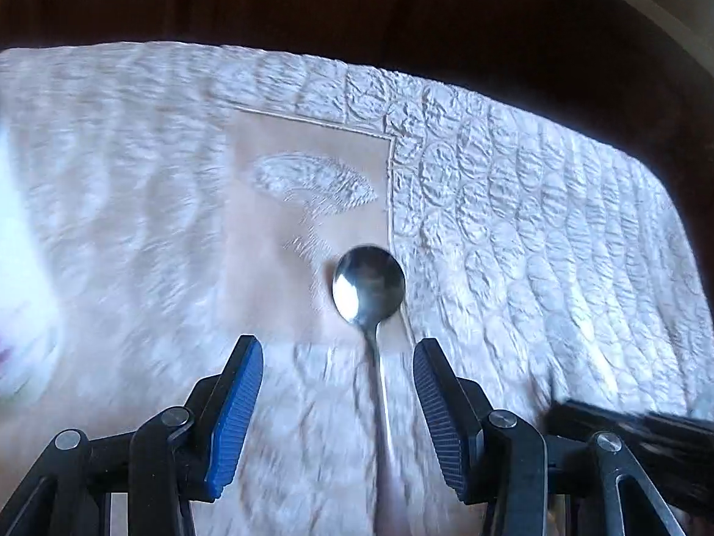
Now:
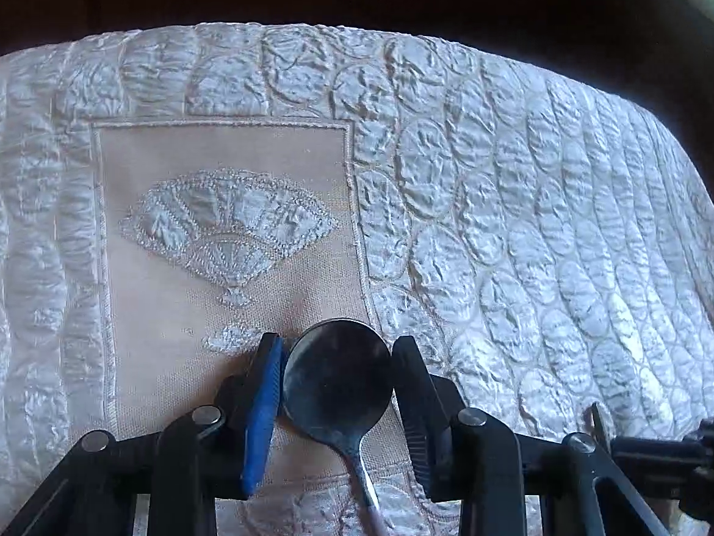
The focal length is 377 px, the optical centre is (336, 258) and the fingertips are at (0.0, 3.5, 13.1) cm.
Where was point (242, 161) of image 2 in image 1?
[324, 148]
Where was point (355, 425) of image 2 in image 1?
[374, 312]
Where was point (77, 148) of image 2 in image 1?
[218, 118]
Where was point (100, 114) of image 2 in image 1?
[239, 100]
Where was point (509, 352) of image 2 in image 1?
[480, 299]
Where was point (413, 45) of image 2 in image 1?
[442, 91]
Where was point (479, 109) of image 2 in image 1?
[482, 140]
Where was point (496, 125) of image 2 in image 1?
[493, 153]
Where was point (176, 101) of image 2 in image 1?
[288, 103]
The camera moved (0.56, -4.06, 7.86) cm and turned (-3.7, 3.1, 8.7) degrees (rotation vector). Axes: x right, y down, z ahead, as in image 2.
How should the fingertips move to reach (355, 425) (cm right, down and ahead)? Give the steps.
Match in image 1: (374, 312)
Lens distortion: too large to triangulate
Depth ≈ 11.0 cm
Right of the camera ≈ 0.6 cm
Down from the camera ≈ 5.2 cm
Offset = (right, down, depth) − fingertips = (0.6, 5.2, 11.0) − (0.0, 3.5, 13.1) = (0.6, 1.7, -2.1) cm
Is that point where the fingertips would close? maybe
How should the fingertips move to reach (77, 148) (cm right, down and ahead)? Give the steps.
Match in image 1: (218, 118)
Lens distortion: too large to triangulate
Depth ≈ 11.2 cm
Right of the camera ≈ -9.7 cm
Down from the camera ≈ -4.1 cm
Offset = (right, down, depth) − fingertips = (-9.7, -4.1, 11.2) − (0.0, 3.5, 13.1) = (-9.7, -7.6, -1.9) cm
Is that point where the fingertips would close? no
